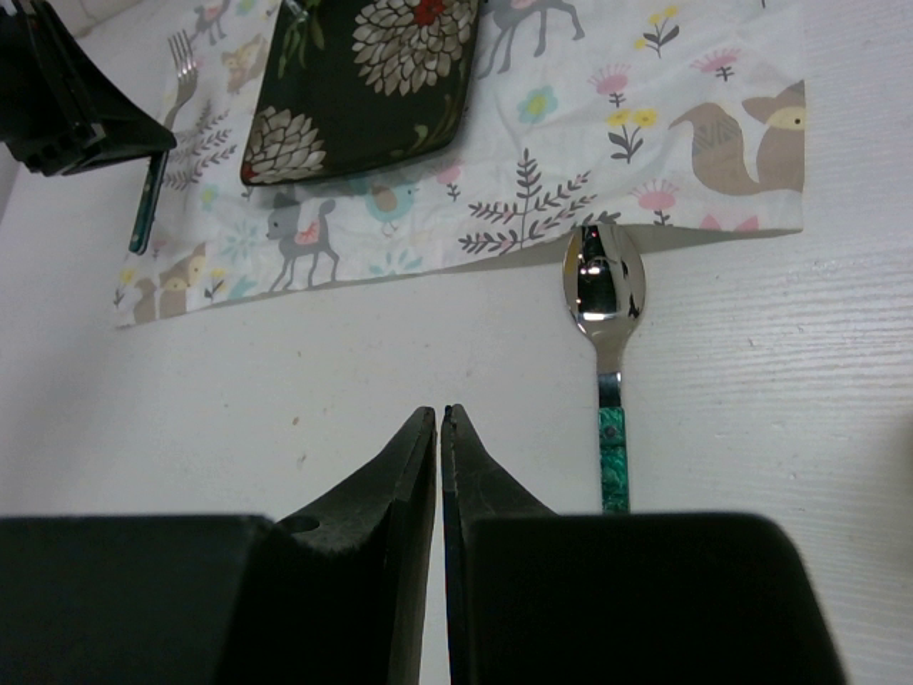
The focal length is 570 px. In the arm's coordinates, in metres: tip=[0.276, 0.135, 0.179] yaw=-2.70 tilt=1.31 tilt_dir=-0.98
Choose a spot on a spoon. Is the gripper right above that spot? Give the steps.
Spoon: pixel (604, 267)
Going straight down, the gripper lands at: (598, 493)
Gap right in the picture ≈ 0.021 m
Gap up in the picture ≈ 0.105 m
Picture right, in the arm's axes = (cos(yaw), sin(yaw)) = (cos(-2.70), sin(-2.70)) = (-0.904, -0.427)
Picture up, in the arm's axes = (-sin(yaw), cos(yaw)) = (0.427, -0.904)
Move = gap right * picture right + gap up * picture up = 0.021 * (-0.904, -0.427) + 0.105 * (0.427, -0.904) = (0.026, -0.104) m
Goal = tip + move = (0.276, 0.135) + (0.026, -0.104) = (0.302, 0.031) m
Distance to move = sqrt(0.026^2 + (-0.104)^2) = 0.107 m
Lined up (within 0.02 m)? 0.107 >= 0.02, so no
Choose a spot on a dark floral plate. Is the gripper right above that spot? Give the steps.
Dark floral plate: pixel (365, 79)
Going straight down, the gripper lands at: (598, 493)
Gap right in the picture ≈ -0.136 m
Gap up in the picture ≈ 0.311 m
Picture right, in the arm's axes = (cos(yaw), sin(yaw)) = (cos(-2.70), sin(-2.70)) = (-0.904, -0.427)
Picture up, in the arm's axes = (-sin(yaw), cos(yaw)) = (0.427, -0.904)
Move = gap right * picture right + gap up * picture up = -0.136 * (-0.904, -0.427) + 0.311 * (0.427, -0.904) = (0.256, -0.223) m
Goal = tip + move = (0.276, 0.135) + (0.256, -0.223) = (0.532, -0.088) m
Distance to move = sqrt(0.256^2 + (-0.223)^2) = 0.340 m
Lined up (within 0.02 m)? 0.340 >= 0.02, so no
